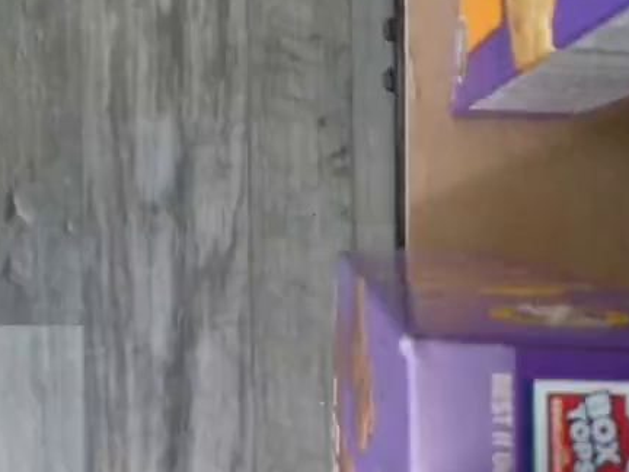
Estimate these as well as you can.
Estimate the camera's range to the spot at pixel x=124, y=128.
39.5 centimetres
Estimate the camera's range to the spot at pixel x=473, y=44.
28.4 centimetres
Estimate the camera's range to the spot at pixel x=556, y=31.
19.8 centimetres
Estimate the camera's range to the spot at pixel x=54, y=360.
39.6 centimetres
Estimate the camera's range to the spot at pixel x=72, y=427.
39.7 centimetres
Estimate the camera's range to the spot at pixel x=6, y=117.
39.2 centimetres
